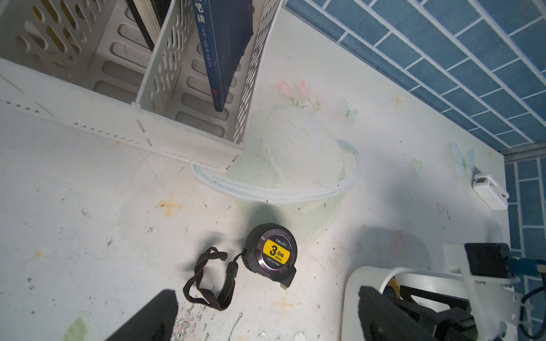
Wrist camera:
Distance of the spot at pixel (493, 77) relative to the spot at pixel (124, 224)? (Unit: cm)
66.7
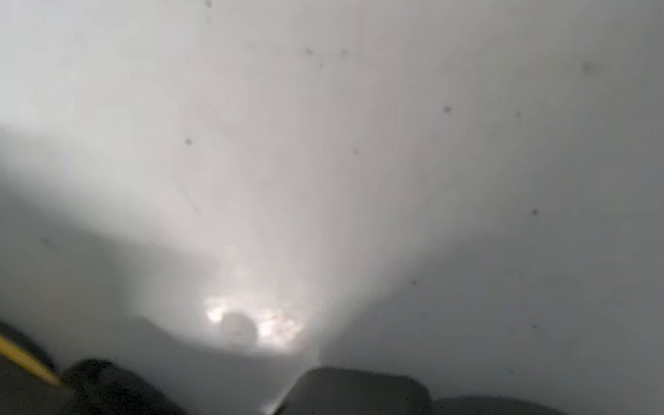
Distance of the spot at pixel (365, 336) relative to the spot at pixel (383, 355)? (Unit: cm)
0.4
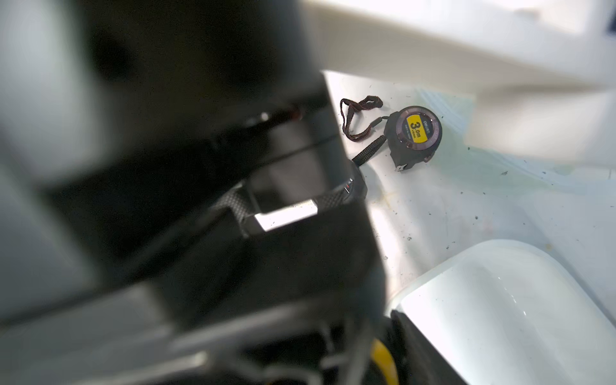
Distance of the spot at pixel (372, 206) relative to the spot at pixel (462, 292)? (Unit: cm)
12.7
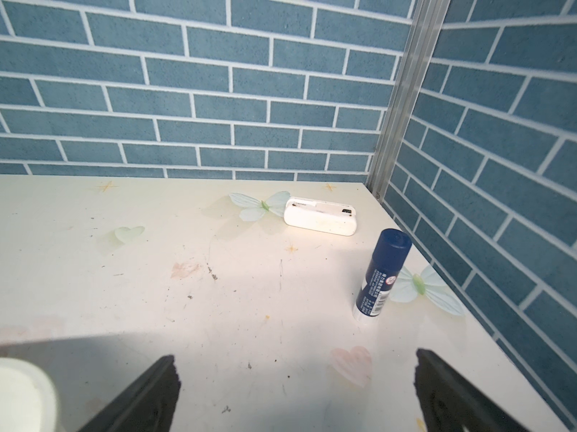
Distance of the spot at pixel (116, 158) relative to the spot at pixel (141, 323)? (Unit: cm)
34.0
